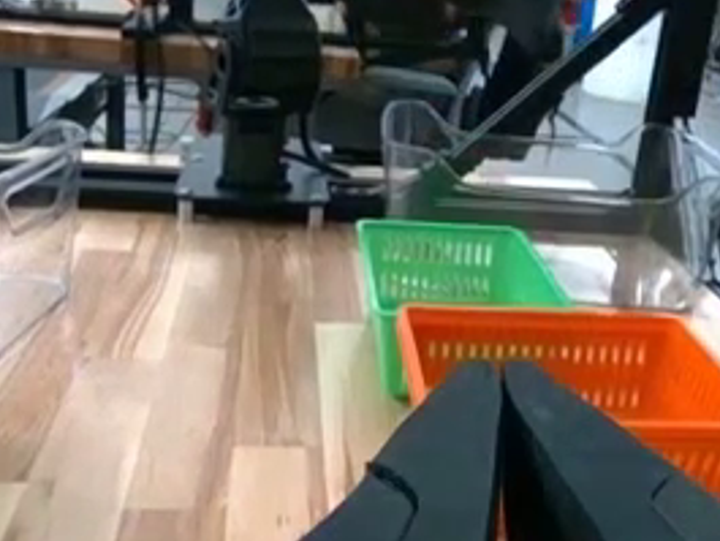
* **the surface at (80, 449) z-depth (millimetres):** 430
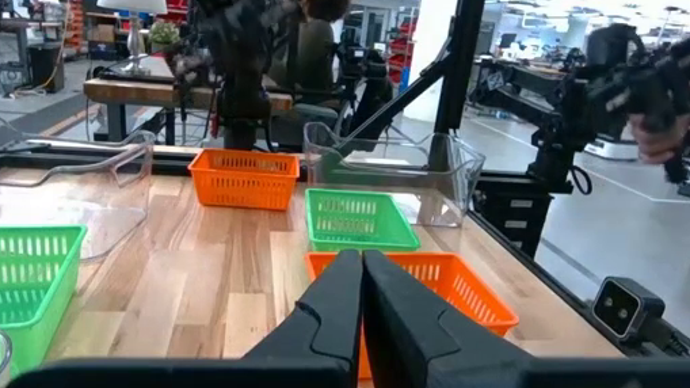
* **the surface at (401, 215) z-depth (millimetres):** 544
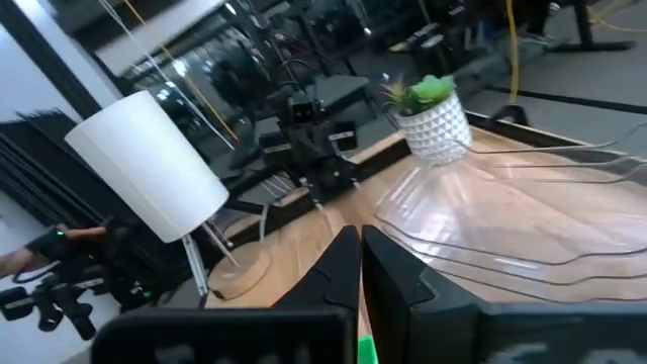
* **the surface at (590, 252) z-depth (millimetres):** 386
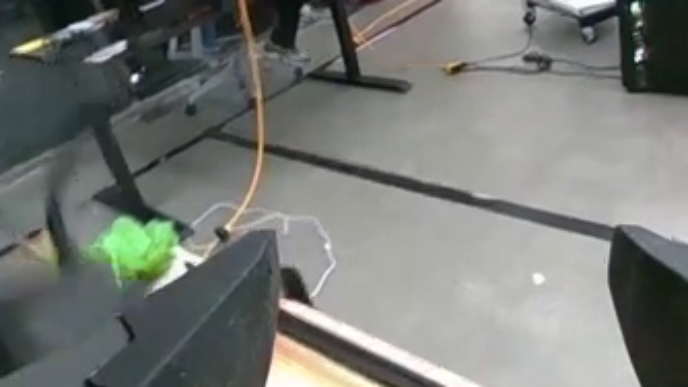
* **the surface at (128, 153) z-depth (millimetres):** 3721
